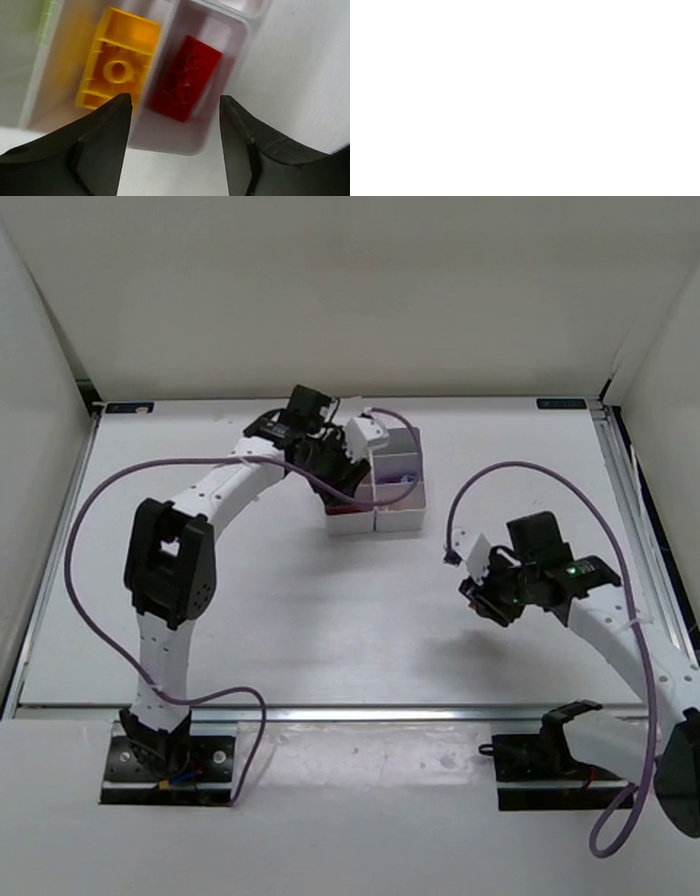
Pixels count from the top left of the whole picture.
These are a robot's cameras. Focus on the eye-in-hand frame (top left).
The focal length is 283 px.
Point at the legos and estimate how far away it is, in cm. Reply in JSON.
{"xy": [118, 68], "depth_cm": 15.7}
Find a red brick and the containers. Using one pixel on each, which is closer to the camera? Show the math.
Red brick: at (186, 78), depth ≈ 21.6 cm
Containers: at (243, 24), depth ≈ 16.8 cm
Depths: 16.8 < 21.6
Closer: containers
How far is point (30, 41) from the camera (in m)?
0.193
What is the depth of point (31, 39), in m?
0.193
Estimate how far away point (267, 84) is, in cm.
24.7
